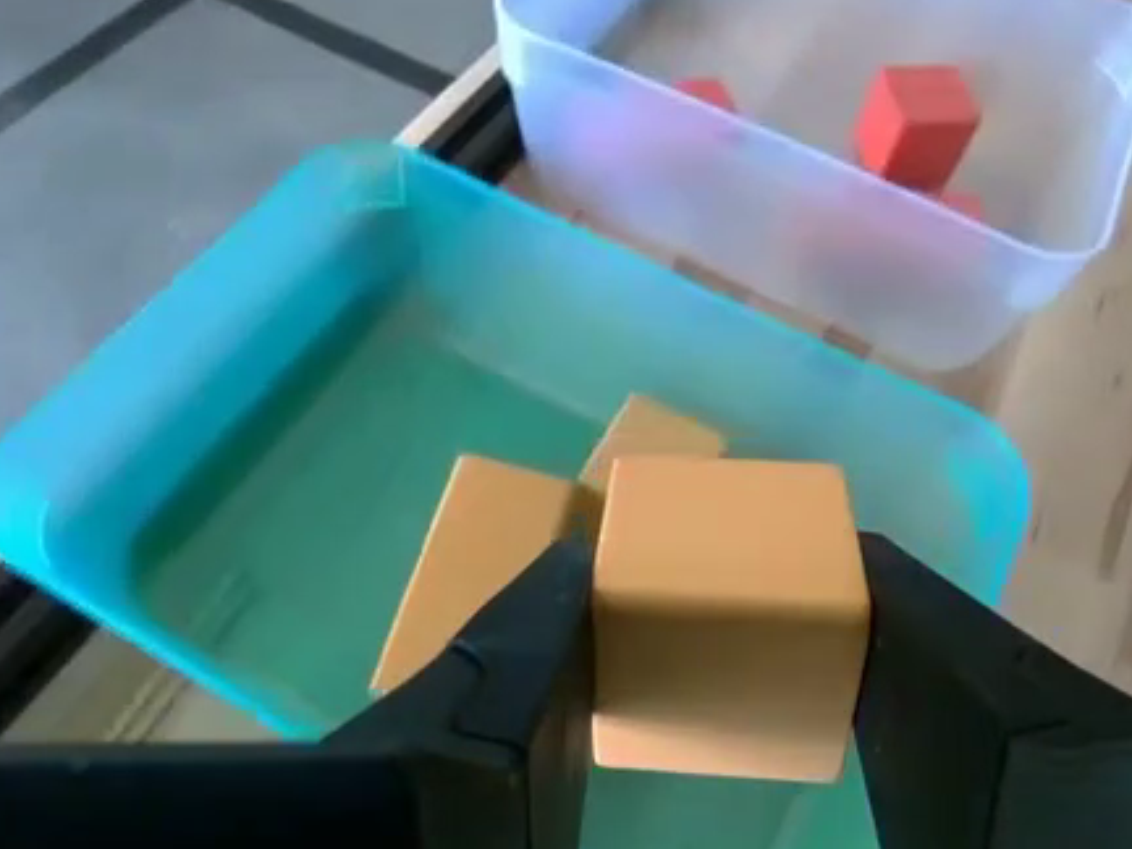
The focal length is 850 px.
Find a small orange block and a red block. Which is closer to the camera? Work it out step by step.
Small orange block: pixel (729, 580), depth ~ 9.0 cm
Red block: pixel (915, 124), depth ~ 28.8 cm
Depths: 9.0 < 28.8
Closer: small orange block
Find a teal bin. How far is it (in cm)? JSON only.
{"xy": [404, 326], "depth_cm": 25.6}
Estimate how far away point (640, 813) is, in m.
0.199
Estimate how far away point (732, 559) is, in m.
0.093
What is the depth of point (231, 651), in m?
0.208
